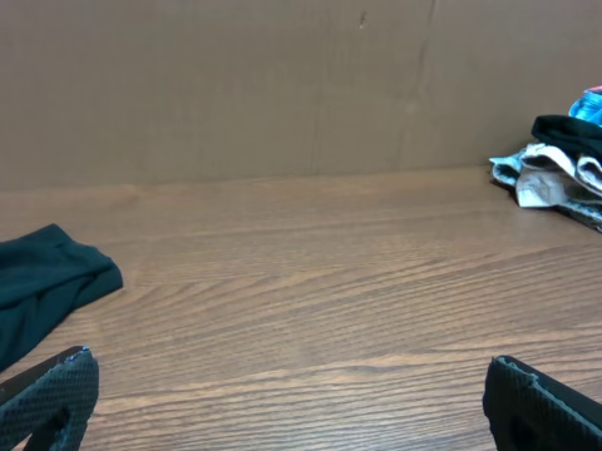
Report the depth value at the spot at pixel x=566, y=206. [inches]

22.0

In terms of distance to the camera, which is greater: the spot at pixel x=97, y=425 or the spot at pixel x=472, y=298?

spot at pixel x=472, y=298

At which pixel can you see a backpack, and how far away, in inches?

not found

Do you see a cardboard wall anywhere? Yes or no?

yes

